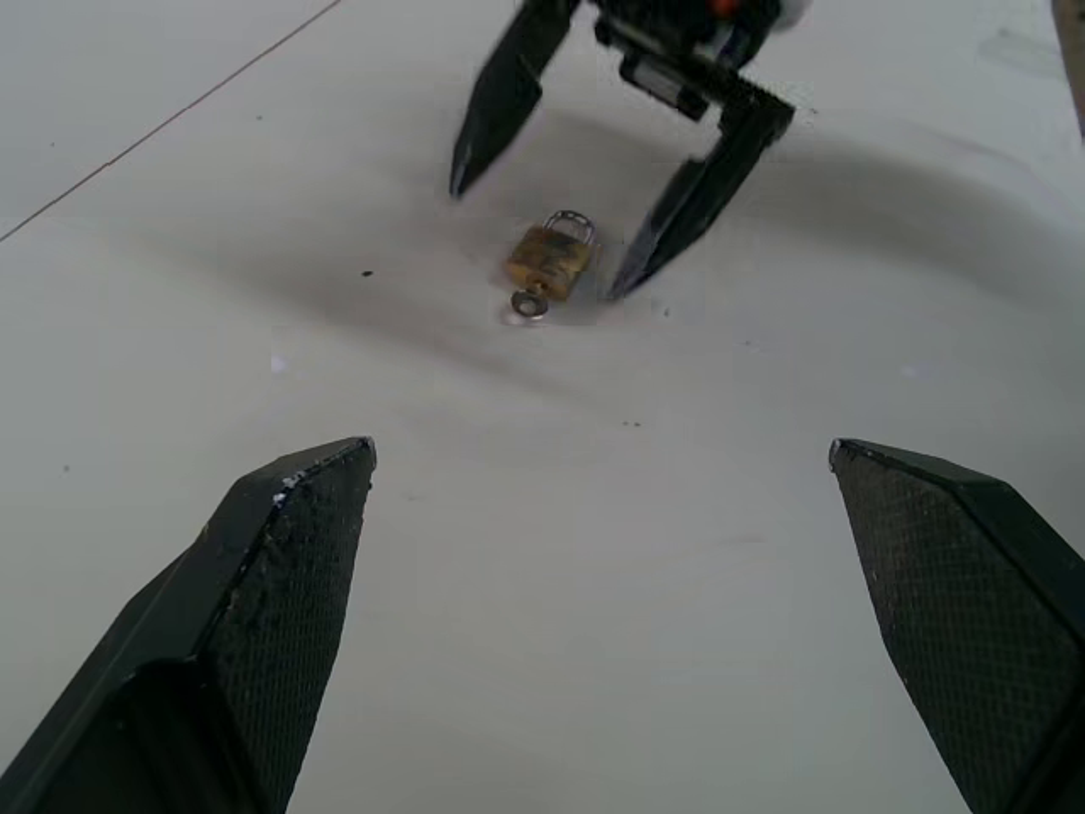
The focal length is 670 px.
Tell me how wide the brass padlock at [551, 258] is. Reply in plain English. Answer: The brass padlock at [551, 258] measures 24 mm across.
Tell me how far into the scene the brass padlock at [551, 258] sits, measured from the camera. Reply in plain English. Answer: The brass padlock at [551, 258] lies at roughly 224 mm from the camera.
